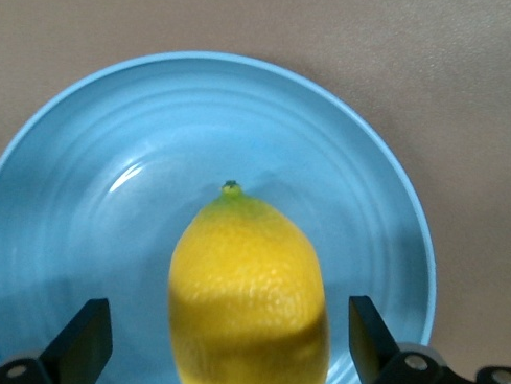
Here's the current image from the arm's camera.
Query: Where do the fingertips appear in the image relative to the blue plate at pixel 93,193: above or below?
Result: In the image, the fingertips are below the blue plate at pixel 93,193.
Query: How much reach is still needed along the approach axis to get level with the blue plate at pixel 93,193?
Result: The blue plate at pixel 93,193: 2.3 cm.
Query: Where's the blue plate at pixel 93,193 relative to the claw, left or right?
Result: Looks like left.
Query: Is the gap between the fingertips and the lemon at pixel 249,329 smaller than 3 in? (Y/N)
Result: Y
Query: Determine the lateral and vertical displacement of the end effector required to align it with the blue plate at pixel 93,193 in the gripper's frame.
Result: Move the gripper 6.3 cm to the left and 4.1 cm up.
